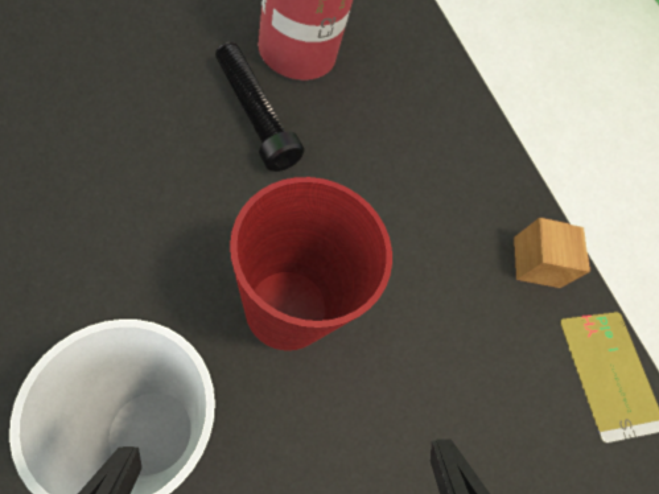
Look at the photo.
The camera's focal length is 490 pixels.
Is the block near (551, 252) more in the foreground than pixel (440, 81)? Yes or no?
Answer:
yes
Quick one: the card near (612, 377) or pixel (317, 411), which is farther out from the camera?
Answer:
the card near (612, 377)
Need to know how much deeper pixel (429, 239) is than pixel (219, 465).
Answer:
0.091 metres
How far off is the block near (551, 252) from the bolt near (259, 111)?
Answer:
0.230 metres
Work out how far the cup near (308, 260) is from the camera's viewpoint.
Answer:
0.317 metres
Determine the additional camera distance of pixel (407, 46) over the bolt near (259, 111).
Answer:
0.094 metres
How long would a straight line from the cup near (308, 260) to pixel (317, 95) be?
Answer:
0.161 metres
